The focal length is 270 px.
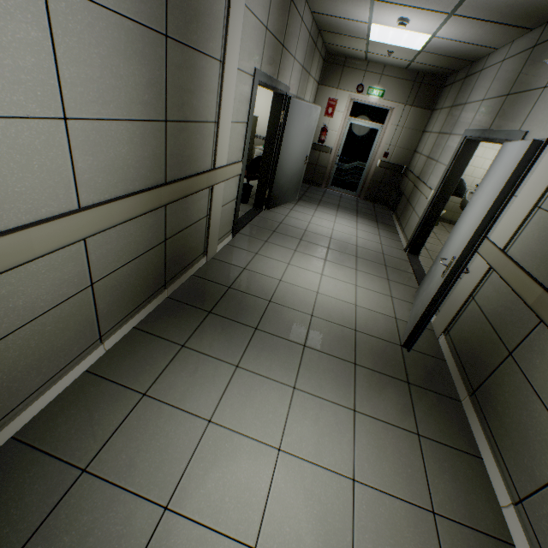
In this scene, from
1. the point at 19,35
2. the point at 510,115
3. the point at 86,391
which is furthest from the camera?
the point at 510,115

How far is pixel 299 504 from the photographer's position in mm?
1573

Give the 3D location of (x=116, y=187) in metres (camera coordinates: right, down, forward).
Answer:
(-1.01, -0.56, 1.76)

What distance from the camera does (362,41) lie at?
543 cm

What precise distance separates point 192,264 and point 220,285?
42 cm

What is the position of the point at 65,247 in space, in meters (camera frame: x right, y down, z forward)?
(-1.12, -0.15, 1.47)

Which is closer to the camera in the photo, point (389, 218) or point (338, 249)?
point (338, 249)

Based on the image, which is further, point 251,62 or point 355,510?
point 251,62

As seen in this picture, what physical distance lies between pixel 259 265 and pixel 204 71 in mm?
2200

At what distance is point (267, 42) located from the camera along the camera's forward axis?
3295 millimetres

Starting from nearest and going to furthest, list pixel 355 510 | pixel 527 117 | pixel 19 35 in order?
pixel 19 35
pixel 355 510
pixel 527 117

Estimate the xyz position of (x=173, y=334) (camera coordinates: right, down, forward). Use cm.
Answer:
(-89, 54, 244)

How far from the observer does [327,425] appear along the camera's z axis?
2.02 metres

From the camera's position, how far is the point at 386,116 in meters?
7.52

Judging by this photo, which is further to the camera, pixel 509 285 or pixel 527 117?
pixel 527 117

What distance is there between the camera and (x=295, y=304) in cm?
319

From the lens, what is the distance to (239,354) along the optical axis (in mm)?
2402

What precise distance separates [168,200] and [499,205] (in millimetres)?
2589

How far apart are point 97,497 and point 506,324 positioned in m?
3.05

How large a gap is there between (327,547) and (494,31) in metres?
5.76

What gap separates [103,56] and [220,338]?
6.79ft

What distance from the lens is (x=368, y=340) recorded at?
2.92m

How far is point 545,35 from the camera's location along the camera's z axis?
306 centimetres
